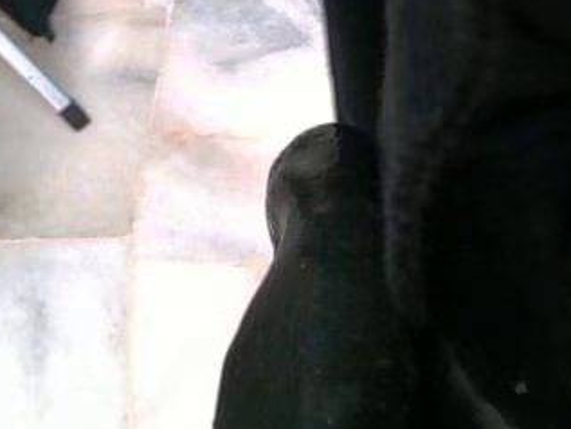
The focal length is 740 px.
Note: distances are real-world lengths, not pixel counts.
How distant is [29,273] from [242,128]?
290mm

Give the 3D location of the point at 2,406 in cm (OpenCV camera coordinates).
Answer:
(-29.9, 20.2, 82.4)

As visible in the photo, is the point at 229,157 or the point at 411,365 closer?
the point at 411,365

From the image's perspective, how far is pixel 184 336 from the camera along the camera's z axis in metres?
0.801

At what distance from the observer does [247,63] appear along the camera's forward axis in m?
0.879

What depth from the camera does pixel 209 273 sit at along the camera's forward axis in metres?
0.816

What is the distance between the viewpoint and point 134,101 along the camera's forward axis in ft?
2.948

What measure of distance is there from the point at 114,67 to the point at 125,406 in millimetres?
405

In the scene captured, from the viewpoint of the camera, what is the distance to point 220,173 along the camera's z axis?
847 millimetres

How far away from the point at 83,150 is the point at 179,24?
0.644 feet

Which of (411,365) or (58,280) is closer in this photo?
(411,365)

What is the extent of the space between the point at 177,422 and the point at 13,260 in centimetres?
27.3

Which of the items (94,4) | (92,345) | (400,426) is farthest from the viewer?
(94,4)

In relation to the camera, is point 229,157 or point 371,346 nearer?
point 371,346

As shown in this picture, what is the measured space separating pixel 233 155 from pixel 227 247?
10.8 centimetres

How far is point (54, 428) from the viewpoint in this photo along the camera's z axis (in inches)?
31.70

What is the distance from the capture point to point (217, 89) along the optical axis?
87.9 cm

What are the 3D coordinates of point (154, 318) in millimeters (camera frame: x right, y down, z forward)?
(-140, 110, 815)

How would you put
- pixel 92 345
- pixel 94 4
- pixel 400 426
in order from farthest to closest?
pixel 94 4 → pixel 92 345 → pixel 400 426

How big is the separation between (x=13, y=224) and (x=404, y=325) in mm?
884

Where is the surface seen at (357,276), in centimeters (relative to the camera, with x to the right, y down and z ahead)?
(0.6, 0.5, 6.4)

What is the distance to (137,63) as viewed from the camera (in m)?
0.913

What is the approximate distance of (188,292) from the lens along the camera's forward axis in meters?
0.814
